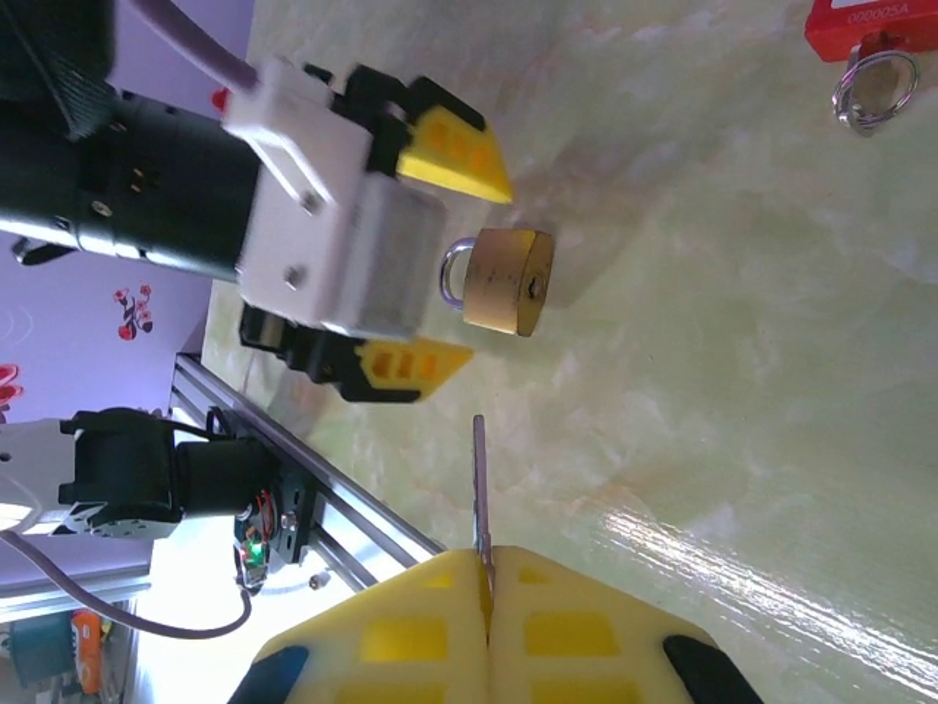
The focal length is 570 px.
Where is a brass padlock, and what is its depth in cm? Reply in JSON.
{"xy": [503, 299], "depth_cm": 25.8}
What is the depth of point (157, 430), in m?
0.419
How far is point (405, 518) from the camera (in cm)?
33.3
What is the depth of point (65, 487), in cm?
35.9
